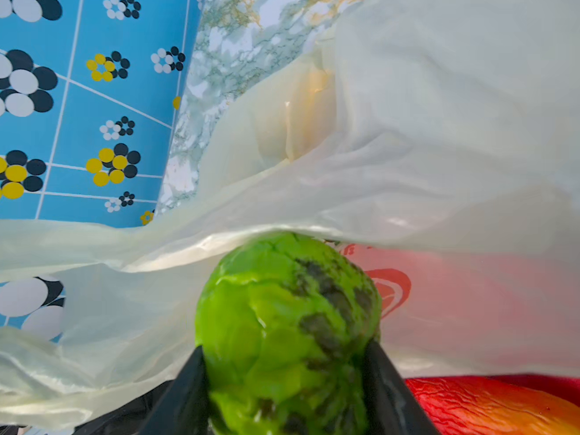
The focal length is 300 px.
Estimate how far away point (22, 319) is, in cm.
58.2
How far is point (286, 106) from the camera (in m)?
0.27
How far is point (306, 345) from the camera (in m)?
0.07
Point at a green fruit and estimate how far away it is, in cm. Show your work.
Pixel: (288, 312)
Edge pixels: (203, 348), (364, 348)
Apparent size = 364 - 203 = 161 px
Real size ≈ 4.4 cm
Depth = focal length · real size / apparent size = 300 · 4.4 / 161 = 8.2 cm
